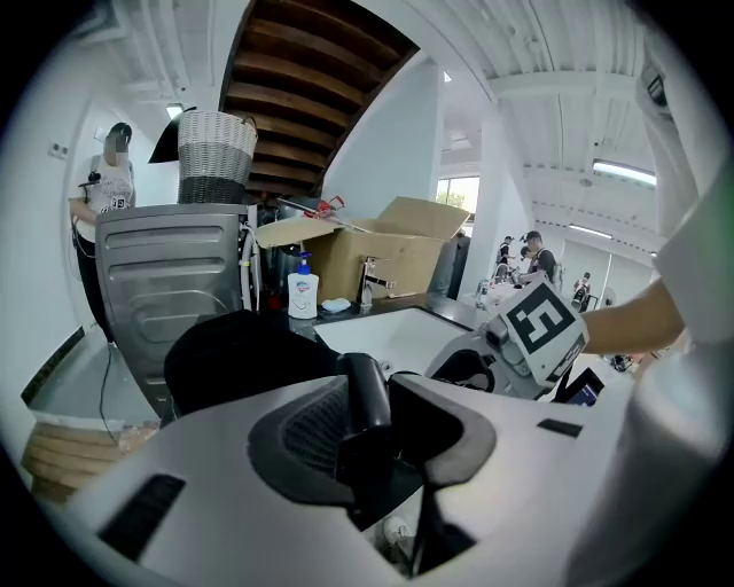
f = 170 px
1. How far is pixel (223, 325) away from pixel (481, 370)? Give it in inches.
I'd say 19.3 in.
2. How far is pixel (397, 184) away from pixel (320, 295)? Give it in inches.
I'd say 41.6 in.
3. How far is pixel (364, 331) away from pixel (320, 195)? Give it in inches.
I'd say 95.4 in.
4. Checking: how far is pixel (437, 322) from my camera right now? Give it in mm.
Estimated at 588 mm.
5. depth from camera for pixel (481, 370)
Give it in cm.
I'd estimate 18.6 cm.
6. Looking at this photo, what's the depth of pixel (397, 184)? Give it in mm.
1188 mm or so.
